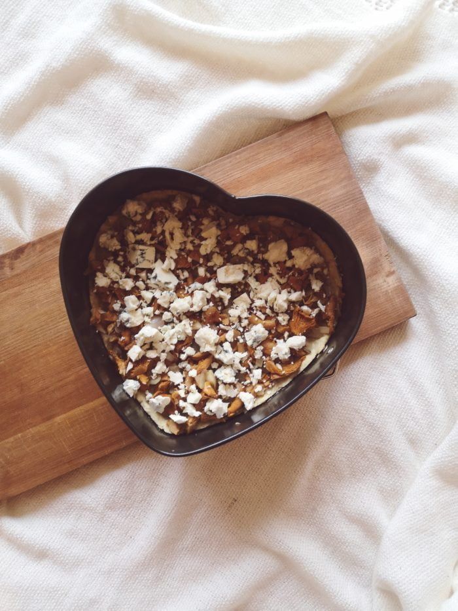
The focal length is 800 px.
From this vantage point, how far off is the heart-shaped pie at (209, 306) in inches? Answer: 25.6 inches.
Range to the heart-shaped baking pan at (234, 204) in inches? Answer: 25.0 inches.
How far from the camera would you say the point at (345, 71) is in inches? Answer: 26.4 inches.
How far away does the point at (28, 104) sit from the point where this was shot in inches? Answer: 27.1 inches.
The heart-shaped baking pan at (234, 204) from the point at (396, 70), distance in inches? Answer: 7.5 inches.
